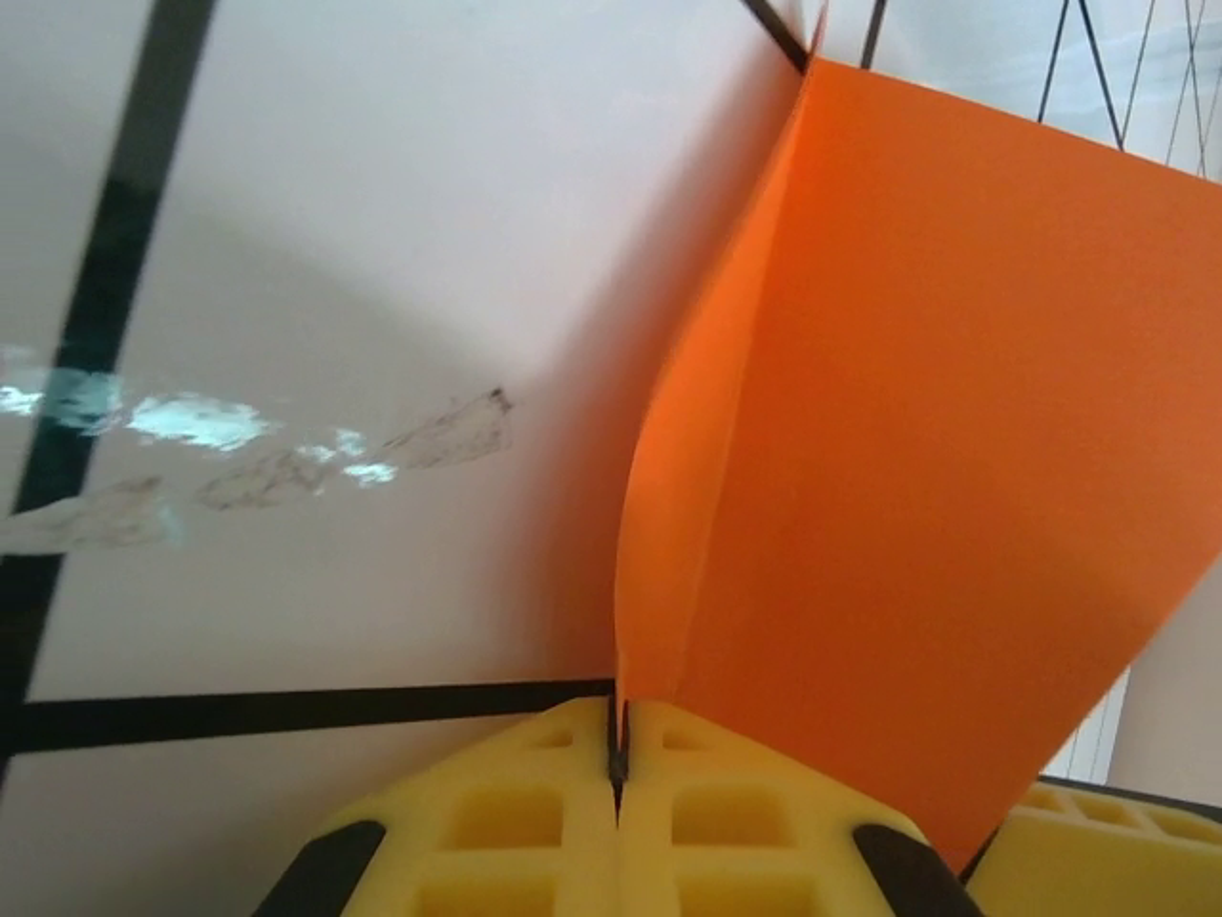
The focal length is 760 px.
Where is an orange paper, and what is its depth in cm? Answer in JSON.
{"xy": [923, 505], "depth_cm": 10.0}
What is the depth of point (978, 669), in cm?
9.7
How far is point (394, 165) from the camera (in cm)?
7.0
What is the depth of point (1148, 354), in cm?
9.2
